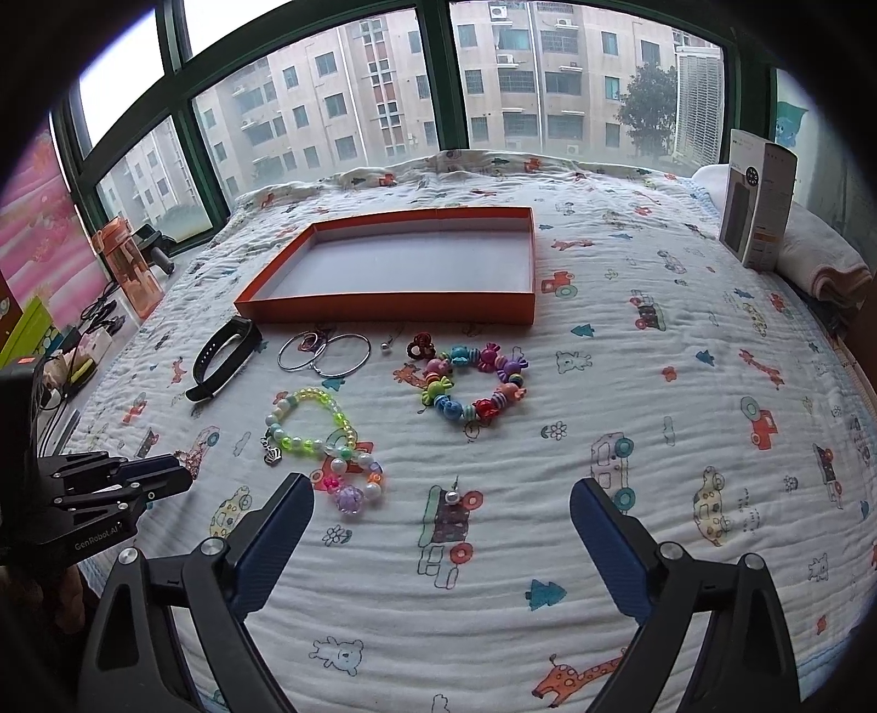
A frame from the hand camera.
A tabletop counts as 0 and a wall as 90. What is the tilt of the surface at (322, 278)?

~1 deg

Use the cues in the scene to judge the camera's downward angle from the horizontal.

~43 deg

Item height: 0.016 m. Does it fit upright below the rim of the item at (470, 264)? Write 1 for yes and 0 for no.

1

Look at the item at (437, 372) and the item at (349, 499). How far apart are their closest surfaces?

~0.047 m

